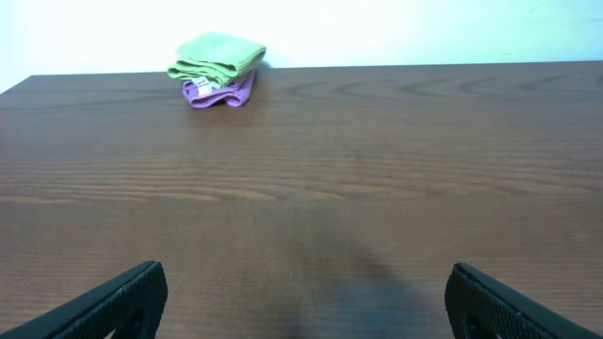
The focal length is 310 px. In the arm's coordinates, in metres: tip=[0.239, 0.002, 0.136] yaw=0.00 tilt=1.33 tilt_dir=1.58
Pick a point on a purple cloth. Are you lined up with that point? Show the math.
Purple cloth: at (236, 93)
Where the gripper would land if it went straight down: below the image
Gap right in the image ≈ -0.106 m
Gap up in the image ≈ 0.384 m
Image right, in the arm's axes = (cos(yaw), sin(yaw)) = (cos(0.00), sin(0.00)) = (1.000, 0.000)
Image up, in the arm's axes = (-sin(yaw), cos(yaw)) = (0.000, 1.000)
Move = gap right × image right + gap up × image up = -0.106 × (1.000, 0.000) + 0.384 × (0.000, 1.000) = (-0.106, 0.384) m
New position = tip + move = (0.239, 0.002) + (-0.106, 0.384) = (0.133, 0.386) m
Distance to move = √((-0.106)² + 0.384²) = 0.398 m
Lined up (within 0.02 m)? 0.398 ≥ 0.02, so no
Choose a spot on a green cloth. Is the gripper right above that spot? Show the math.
Green cloth: at (219, 56)
Where the gripper would land if it went straight down: below the image
Gap right in the image ≈ -0.132 m
Gap up in the image ≈ 0.421 m
Image right, in the arm's axes = (cos(yaw), sin(yaw)) = (cos(0.00), sin(0.00)) = (1.000, 0.000)
Image up, in the arm's axes = (-sin(yaw), cos(yaw)) = (0.000, 1.000)
Move = gap right × image right + gap up × image up = -0.132 × (1.000, 0.000) + 0.421 × (0.000, 1.000) = (-0.132, 0.421) m
New position = tip + move = (0.239, 0.002) + (-0.132, 0.421) = (0.107, 0.423) m
Distance to move = √((-0.132)² + 0.421²) = 0.441 m
Lined up (within 0.02 m)? 0.441 ≥ 0.02, so no
